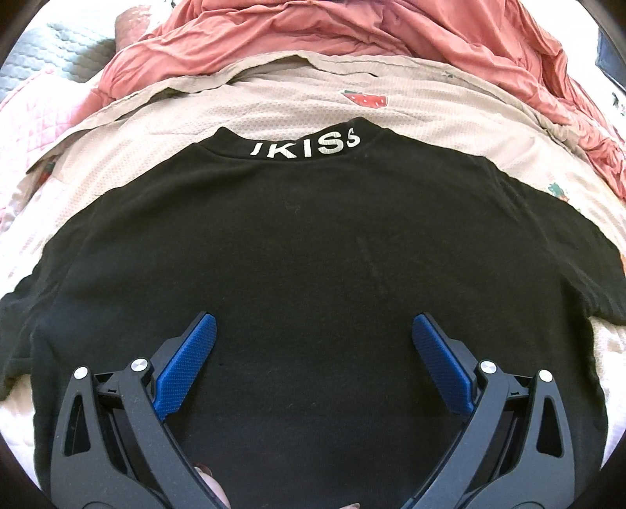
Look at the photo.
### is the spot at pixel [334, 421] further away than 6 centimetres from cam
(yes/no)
yes

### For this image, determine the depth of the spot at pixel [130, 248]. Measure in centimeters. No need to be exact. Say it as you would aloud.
thirteen centimetres

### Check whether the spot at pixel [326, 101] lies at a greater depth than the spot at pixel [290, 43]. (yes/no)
no

